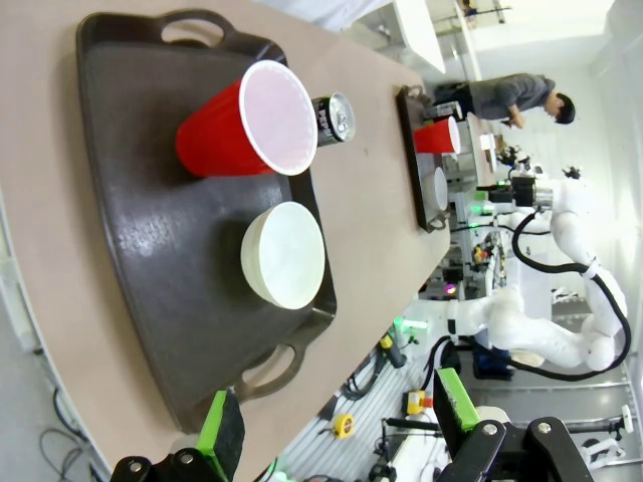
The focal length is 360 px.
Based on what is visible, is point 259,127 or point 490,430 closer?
point 490,430

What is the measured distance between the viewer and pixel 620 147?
3.108 meters

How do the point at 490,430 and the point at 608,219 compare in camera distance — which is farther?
the point at 608,219

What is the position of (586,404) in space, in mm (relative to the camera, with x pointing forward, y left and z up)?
(2751, -2693, -1601)

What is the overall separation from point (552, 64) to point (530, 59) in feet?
1.162

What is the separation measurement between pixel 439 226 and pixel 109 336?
0.922 m

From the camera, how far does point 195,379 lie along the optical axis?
1.053 ft

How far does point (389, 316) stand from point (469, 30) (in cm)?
399.2

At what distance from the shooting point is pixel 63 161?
8.86 inches

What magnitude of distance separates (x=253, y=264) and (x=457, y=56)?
167.08 inches

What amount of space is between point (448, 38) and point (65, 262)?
4481mm

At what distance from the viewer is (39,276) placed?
0.207m

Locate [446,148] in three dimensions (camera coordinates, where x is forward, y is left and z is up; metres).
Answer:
(0.911, -0.335, 0.263)

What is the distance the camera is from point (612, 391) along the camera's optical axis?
2.703m

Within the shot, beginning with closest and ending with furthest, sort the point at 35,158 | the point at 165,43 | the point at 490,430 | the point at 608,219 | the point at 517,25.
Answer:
the point at 490,430 < the point at 35,158 < the point at 165,43 < the point at 517,25 < the point at 608,219

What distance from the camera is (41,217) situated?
20.9cm

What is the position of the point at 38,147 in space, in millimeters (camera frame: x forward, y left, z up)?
(205, 210, 74)

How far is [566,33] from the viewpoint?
2729 millimetres

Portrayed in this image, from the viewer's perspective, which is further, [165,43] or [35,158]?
[165,43]

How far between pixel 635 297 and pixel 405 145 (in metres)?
4.166

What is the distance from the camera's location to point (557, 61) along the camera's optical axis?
3.319 meters

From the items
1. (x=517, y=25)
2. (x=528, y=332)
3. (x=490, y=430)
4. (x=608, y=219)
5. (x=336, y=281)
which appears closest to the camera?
(x=490, y=430)

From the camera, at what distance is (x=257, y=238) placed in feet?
1.094
